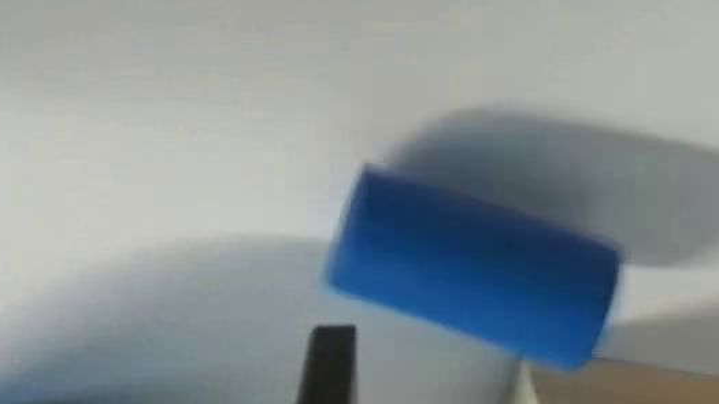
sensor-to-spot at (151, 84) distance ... 23 cm.
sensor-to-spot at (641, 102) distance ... 23 cm.
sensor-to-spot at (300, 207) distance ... 24 cm.
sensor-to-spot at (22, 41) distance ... 22 cm.
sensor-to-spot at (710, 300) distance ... 26 cm.
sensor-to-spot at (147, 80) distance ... 23 cm.
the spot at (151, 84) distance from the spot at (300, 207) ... 5 cm.
